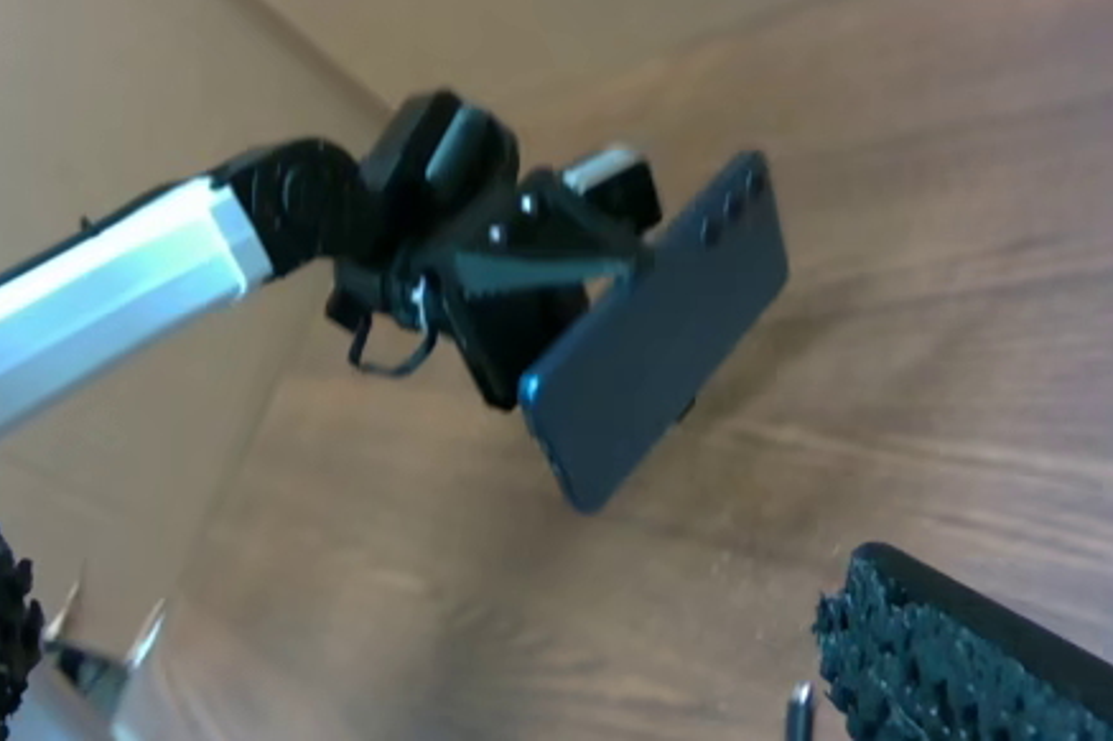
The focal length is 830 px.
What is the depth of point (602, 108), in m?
0.830
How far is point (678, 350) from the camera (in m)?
0.341
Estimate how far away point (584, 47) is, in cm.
85.7
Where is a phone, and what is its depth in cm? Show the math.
Position in the image: (612, 383)
Opposite edges: (548, 455), (778, 217)
Size in the image = sqrt((778 - 548)^2 + (455 - 217)^2) = 331 px
True size ≈ 14.2 cm
Depth = focal length * true size / size in the image = 830 * 14.2 / 331 = 35.6 cm
